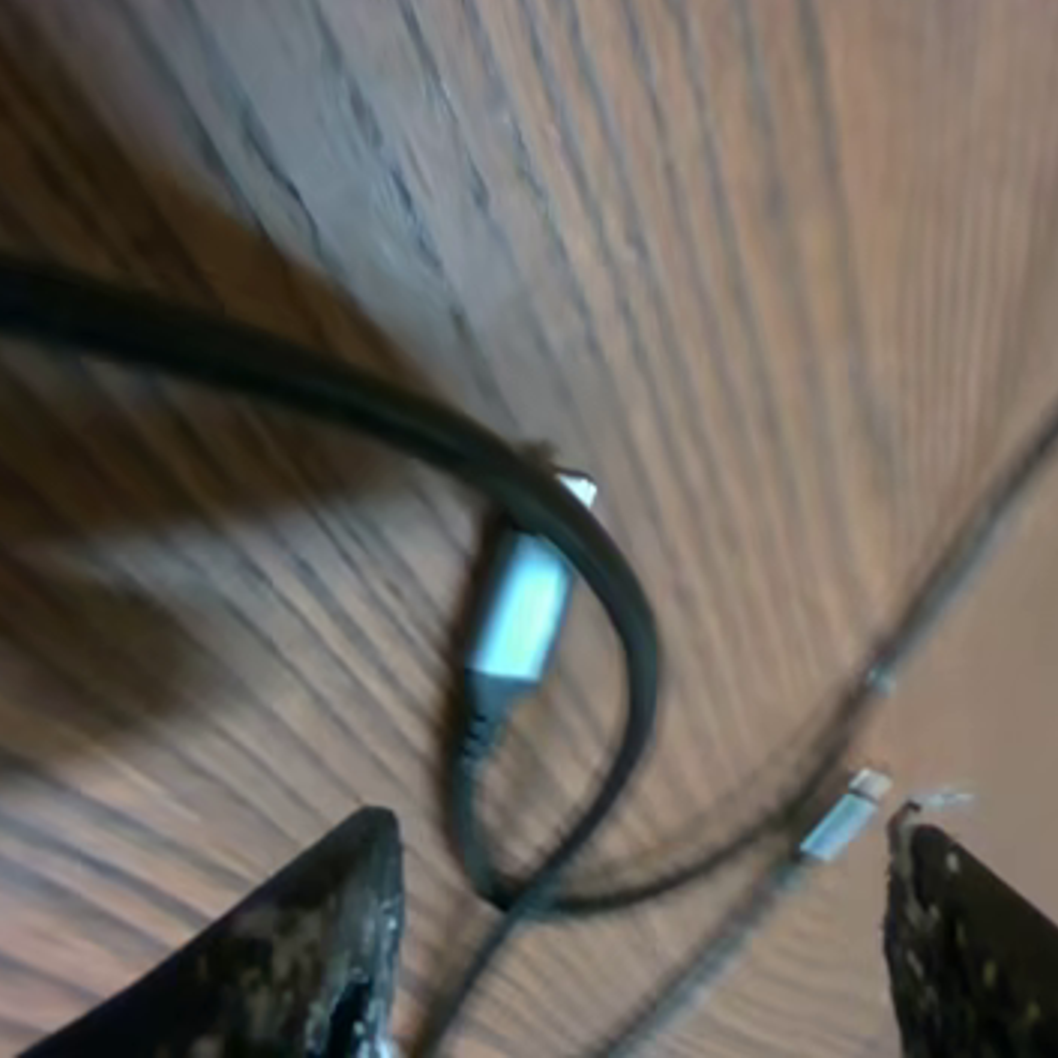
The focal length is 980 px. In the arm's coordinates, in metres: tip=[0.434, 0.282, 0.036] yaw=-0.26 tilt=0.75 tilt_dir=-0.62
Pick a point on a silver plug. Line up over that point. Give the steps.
Silver plug: pixel (514, 615)
Where the gripper would land: (430, 627)
Gap right in the picture ≈ 0.009 m
Gap up in the picture ≈ -0.001 m
Picture right, in the arm's axes = (cos(yaw), sin(yaw)) = (cos(-0.26), sin(-0.26)) = (0.966, -0.257)
Picture up, in the arm's axes = (-sin(yaw), cos(yaw)) = (0.257, 0.966)
Move = gap right * picture right + gap up * picture up = 0.009 * (0.966, -0.257) + (-0.001) * (0.257, 0.966) = (0.008, -0.003) m
Goal = tip + move = (0.434, 0.282) + (0.008, -0.003) = (0.442, 0.279) m
Distance to move = sqrt(0.008^2 + (-0.003)^2) = 0.009 m
Lined up before the move (within 0.02 m)? 0.009 < 0.02, so yes
